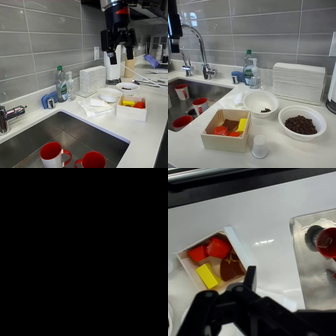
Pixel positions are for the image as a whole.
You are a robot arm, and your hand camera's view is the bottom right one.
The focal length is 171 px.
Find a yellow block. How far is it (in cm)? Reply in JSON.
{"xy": [207, 276], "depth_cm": 42.3}
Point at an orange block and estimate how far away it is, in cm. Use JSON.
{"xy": [198, 253], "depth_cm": 41.1}
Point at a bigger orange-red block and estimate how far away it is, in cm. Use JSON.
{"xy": [219, 247], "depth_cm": 39.6}
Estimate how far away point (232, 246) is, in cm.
38.7
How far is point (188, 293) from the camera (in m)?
0.48
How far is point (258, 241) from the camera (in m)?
0.44
